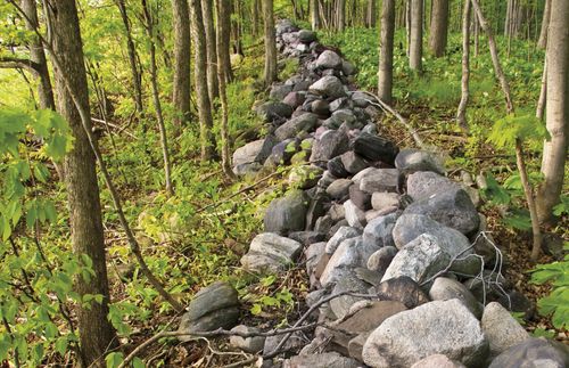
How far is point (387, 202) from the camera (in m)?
5.025
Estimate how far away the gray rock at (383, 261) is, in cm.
399.2
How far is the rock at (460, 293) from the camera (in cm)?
327.5
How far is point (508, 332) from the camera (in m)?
2.857
